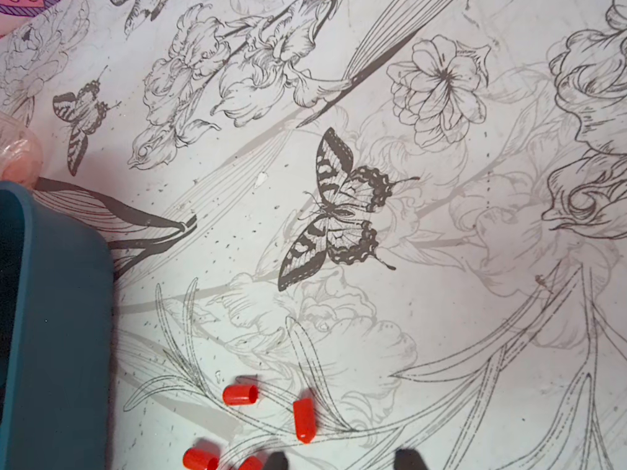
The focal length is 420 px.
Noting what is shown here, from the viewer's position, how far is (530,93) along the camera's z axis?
197 millimetres

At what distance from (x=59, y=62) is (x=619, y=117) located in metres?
0.45

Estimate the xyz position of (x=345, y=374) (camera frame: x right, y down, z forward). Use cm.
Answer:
(1.6, 6.3, 20.1)

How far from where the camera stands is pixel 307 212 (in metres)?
0.24

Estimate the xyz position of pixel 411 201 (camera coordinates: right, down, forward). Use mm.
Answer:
(51, -16, 210)

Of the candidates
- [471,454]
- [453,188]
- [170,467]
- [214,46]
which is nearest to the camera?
[471,454]

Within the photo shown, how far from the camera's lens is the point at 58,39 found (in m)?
0.43

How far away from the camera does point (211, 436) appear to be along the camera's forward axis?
22.7 centimetres

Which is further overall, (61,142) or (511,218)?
(61,142)

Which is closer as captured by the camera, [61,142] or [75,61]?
[61,142]

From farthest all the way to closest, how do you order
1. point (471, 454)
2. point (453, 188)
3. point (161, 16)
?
point (161, 16) → point (453, 188) → point (471, 454)

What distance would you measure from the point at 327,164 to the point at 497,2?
0.12 meters

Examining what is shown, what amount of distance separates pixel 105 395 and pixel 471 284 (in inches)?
8.45

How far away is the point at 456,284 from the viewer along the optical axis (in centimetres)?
18.8

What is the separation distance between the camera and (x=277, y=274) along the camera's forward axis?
23.5 centimetres

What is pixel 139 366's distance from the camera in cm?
26.3

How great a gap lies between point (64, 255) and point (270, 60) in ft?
0.55

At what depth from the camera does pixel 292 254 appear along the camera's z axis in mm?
234

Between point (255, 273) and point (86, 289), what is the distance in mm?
99

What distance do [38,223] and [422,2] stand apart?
23.9cm

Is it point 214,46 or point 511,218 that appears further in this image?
point 214,46

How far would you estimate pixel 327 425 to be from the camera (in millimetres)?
199

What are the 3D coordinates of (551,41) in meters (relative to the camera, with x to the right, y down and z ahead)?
(0.118, -0.089, 0.199)
